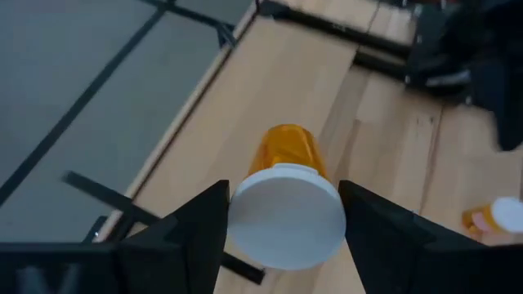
<question>Please work out how wide the white cap at [288, 220] is. Give it in centimetres.</question>
<answer>4.2 centimeters</answer>
